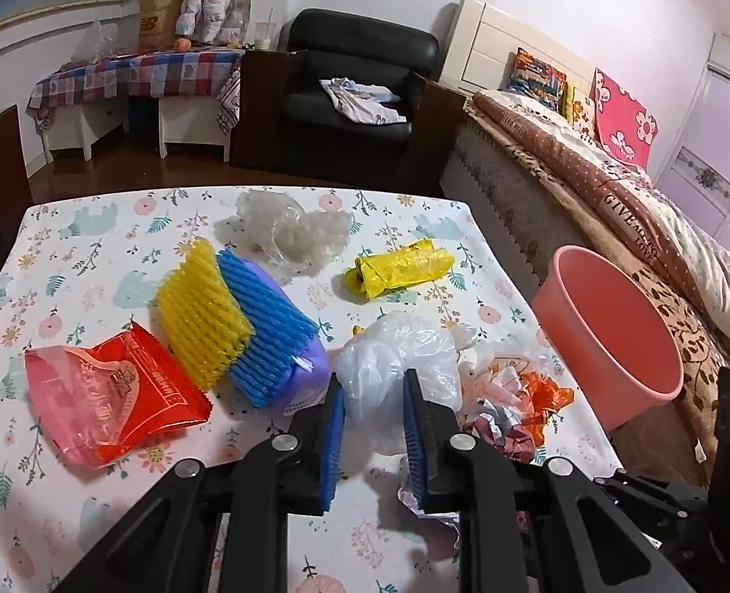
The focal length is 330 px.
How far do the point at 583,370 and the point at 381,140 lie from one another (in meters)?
1.169

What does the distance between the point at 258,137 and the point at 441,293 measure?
48.72 inches

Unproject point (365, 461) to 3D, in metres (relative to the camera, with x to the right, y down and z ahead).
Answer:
(0.000, 0.089, 0.159)

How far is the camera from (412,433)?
0.294 ft

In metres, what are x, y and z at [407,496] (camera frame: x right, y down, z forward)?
(0.021, 0.100, 0.140)

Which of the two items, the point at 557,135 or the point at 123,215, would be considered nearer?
the point at 123,215

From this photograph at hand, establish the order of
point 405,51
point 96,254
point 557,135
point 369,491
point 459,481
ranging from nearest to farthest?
1. point 459,481
2. point 369,491
3. point 96,254
4. point 557,135
5. point 405,51

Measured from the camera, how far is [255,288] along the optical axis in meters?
0.173

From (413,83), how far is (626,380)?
1464 millimetres

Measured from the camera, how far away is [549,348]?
24.3cm

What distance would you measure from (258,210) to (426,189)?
1265 mm

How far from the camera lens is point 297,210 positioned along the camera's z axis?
0.782 feet

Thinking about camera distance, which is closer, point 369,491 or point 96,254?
point 369,491

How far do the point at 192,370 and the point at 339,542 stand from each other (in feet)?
0.385

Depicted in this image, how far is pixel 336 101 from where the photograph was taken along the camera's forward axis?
111.4 centimetres

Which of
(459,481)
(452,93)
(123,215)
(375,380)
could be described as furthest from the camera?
(452,93)

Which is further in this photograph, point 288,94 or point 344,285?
point 288,94

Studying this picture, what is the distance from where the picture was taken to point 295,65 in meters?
1.085

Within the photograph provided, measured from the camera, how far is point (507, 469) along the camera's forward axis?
0.065m

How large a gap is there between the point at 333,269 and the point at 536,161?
2.619ft

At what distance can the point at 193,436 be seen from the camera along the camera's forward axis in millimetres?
144

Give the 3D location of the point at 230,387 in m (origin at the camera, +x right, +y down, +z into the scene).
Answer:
(-0.078, 0.052, 0.170)

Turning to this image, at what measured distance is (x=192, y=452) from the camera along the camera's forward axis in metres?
0.137
